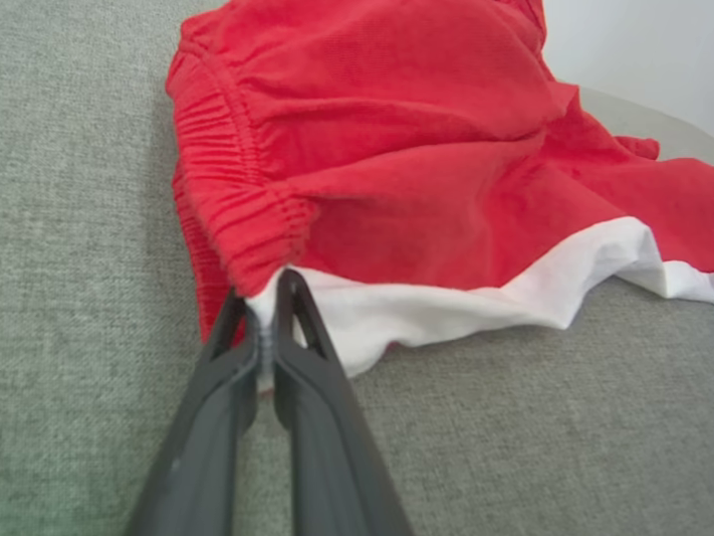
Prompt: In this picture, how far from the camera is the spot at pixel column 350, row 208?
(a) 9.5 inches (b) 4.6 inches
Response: (b) 4.6 inches

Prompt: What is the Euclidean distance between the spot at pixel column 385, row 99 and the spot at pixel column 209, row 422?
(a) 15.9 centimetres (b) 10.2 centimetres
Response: (b) 10.2 centimetres

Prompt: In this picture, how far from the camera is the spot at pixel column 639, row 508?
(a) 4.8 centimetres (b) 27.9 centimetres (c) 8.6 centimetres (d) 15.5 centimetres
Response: (d) 15.5 centimetres

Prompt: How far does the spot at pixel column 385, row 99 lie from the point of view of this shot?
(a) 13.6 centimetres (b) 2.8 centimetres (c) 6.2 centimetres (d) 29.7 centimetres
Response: (a) 13.6 centimetres

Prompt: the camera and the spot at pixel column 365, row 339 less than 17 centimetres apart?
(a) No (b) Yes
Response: (b) Yes

